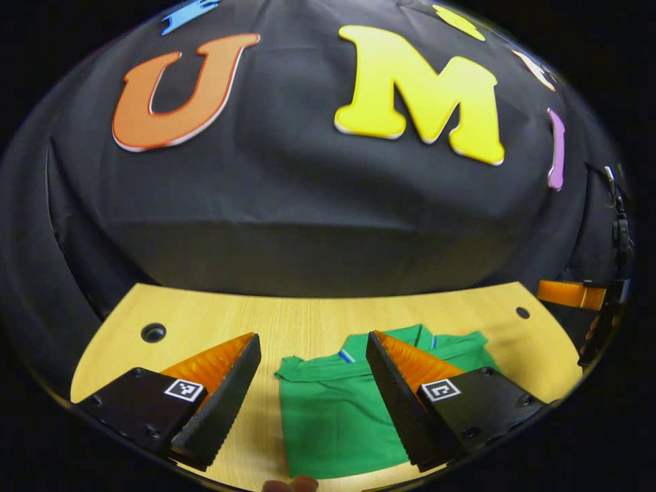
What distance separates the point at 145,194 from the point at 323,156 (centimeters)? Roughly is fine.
31 cm

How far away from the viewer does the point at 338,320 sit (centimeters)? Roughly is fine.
36 cm

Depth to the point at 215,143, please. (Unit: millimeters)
264 mm

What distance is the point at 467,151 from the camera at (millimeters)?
300 mm

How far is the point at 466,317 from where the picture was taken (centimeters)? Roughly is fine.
37 cm

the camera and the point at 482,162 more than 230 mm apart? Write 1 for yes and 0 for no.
1

